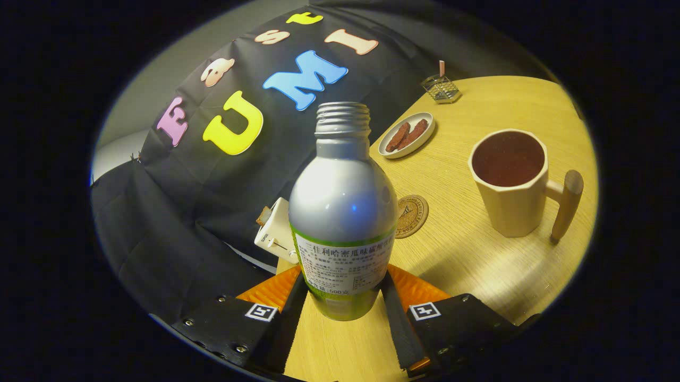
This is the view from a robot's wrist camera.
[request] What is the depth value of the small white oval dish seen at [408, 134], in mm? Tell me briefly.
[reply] It's 490 millimetres away.
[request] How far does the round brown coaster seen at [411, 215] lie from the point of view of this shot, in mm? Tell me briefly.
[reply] 302 millimetres, roughly.
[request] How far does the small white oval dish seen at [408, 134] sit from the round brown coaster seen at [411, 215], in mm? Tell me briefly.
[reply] Roughly 335 millimetres in a straight line.
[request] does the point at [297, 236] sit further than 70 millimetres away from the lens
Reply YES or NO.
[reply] YES
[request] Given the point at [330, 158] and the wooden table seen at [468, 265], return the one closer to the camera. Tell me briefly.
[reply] Going with the point at [330, 158].
